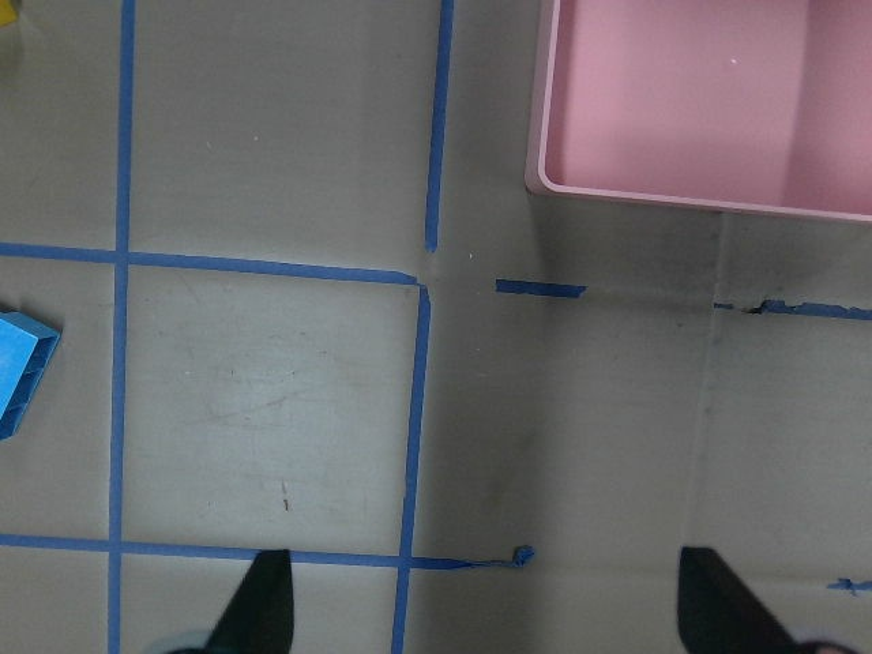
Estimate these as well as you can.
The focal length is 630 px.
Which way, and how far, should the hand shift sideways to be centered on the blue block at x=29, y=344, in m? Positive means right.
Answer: -0.320
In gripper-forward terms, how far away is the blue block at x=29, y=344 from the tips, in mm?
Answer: 309
